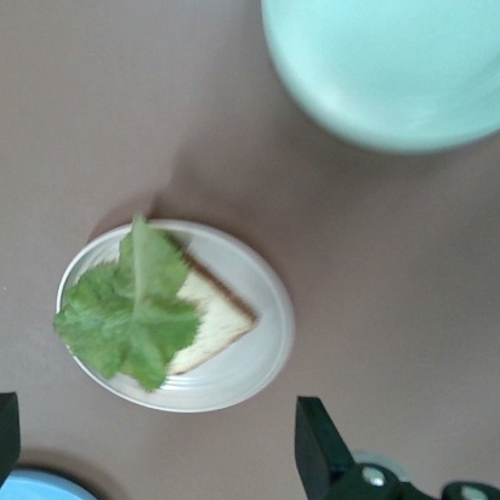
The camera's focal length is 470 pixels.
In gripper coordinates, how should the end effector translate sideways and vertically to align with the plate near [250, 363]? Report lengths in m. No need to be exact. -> right: 0.07 m / down: 0.09 m
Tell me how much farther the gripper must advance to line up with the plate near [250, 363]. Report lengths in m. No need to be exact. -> 0.25 m
